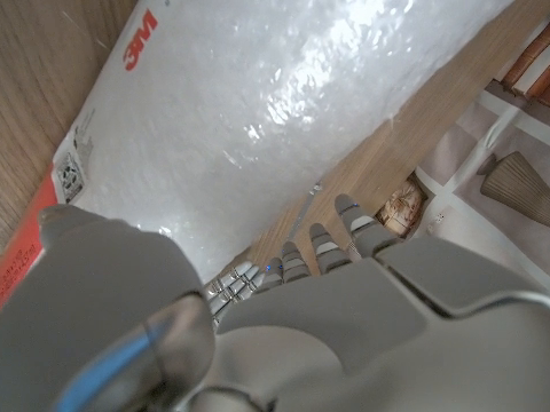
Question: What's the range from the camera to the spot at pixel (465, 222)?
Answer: Approx. 19.1 inches.

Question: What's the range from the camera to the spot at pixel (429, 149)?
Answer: Approx. 19.5 inches.

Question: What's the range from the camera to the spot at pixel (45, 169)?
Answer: Approx. 7.2 inches.

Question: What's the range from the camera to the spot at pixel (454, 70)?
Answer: Approx. 13.6 inches.

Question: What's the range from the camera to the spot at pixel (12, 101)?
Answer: Approx. 5.7 inches.

